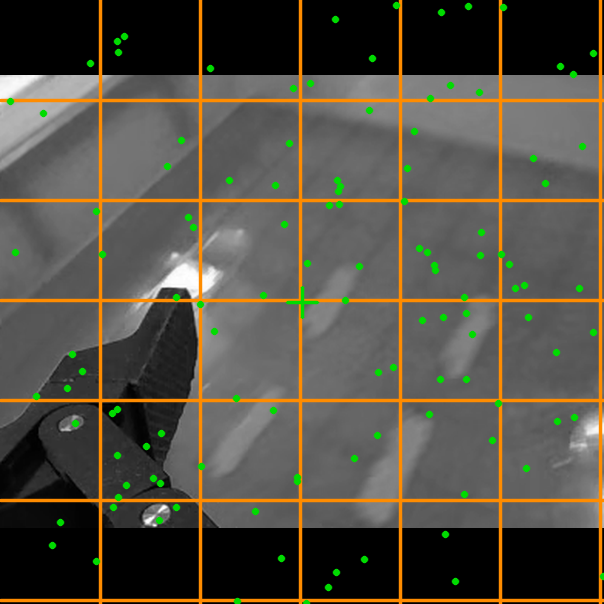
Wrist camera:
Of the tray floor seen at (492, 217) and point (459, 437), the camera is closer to point (459, 437).
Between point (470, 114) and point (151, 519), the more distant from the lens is point (470, 114).
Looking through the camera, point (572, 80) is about 34.1 cm away.
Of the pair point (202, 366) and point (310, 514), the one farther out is point (202, 366).
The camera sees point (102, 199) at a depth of 40.6 cm.
